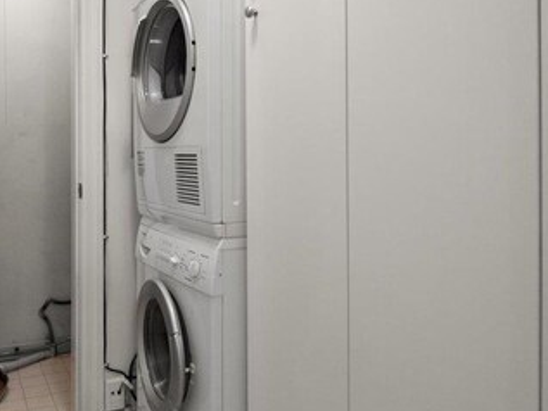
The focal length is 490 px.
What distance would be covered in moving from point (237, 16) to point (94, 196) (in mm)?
996

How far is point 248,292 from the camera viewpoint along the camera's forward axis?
1356mm

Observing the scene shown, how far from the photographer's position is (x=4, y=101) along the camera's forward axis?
2599mm

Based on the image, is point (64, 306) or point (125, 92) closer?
point (125, 92)

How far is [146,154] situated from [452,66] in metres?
1.19

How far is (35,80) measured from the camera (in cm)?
269

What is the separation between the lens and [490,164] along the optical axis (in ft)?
2.49

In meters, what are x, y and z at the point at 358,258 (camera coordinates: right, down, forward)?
(0.15, 0.10, 1.00)

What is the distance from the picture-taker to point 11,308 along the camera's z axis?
2.68 meters

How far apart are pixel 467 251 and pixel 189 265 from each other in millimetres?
835

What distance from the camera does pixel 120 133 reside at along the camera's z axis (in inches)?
77.6

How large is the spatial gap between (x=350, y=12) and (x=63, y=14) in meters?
2.41

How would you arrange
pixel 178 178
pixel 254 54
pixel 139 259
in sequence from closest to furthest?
pixel 254 54 < pixel 178 178 < pixel 139 259

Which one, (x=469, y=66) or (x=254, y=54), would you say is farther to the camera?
(x=254, y=54)

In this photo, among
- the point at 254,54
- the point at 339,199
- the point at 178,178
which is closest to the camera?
the point at 339,199

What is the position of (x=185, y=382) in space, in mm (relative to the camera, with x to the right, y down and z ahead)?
(-270, 518, 1465)

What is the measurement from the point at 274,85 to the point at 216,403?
0.87m

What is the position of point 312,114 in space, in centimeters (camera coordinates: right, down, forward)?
(8, -20, 108)

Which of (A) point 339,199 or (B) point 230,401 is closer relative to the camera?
(A) point 339,199

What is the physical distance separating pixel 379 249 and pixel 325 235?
0.49ft

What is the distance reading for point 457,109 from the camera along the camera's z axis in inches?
31.2

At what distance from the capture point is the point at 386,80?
0.90 m

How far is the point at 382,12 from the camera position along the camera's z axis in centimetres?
90
